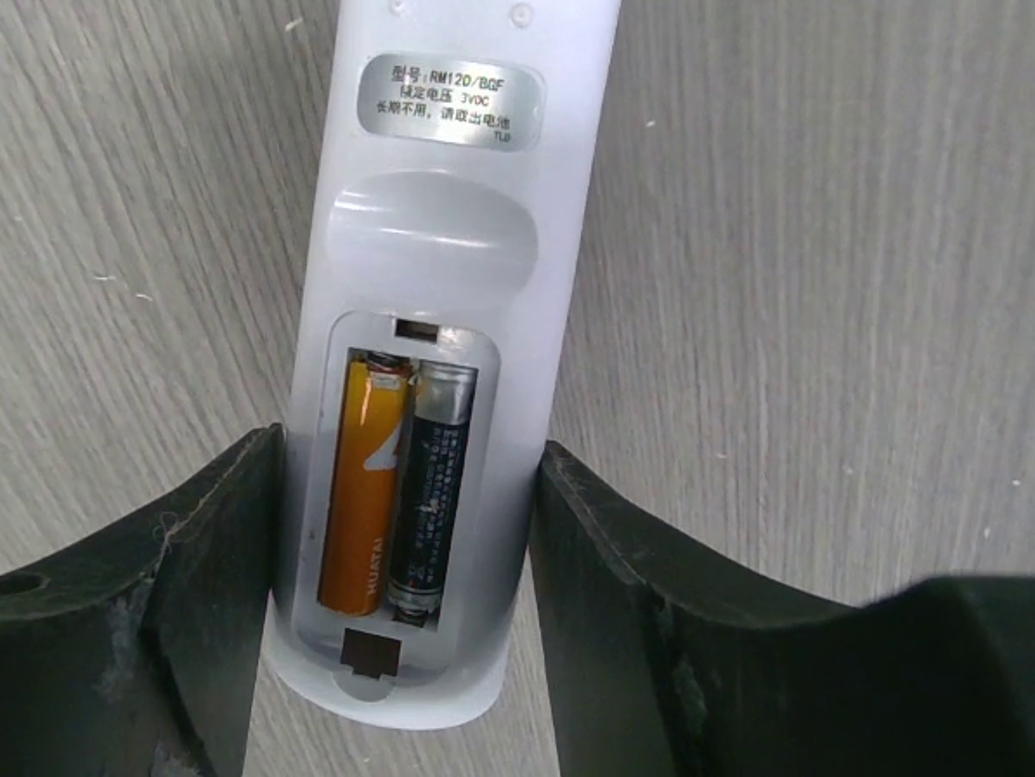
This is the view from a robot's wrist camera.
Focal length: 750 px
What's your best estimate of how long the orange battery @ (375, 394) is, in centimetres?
4.3 centimetres

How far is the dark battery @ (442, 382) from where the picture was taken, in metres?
0.117 metres

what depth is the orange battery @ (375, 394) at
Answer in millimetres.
117 millimetres

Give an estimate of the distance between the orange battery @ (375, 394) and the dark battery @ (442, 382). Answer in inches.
0.4 inches

